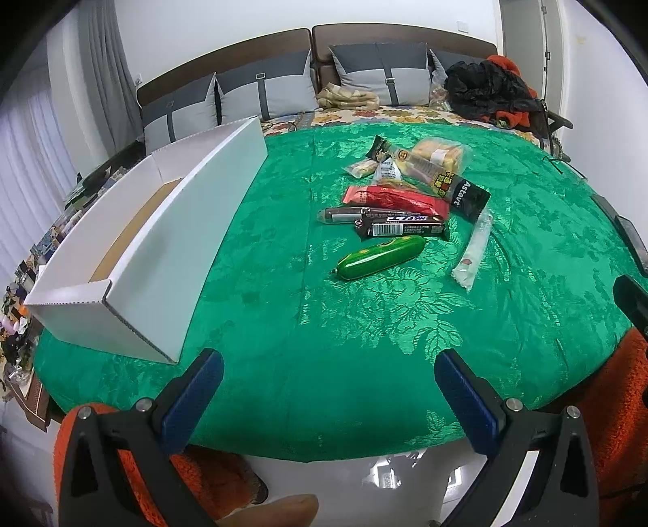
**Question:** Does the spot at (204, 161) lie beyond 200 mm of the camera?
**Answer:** Yes

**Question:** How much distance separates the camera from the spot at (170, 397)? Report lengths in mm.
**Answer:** 68

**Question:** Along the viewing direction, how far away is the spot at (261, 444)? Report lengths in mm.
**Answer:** 148

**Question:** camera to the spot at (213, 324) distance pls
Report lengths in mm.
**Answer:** 225

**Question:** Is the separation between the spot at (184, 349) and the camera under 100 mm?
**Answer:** No

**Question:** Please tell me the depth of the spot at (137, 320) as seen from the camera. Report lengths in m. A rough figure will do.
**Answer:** 0.15

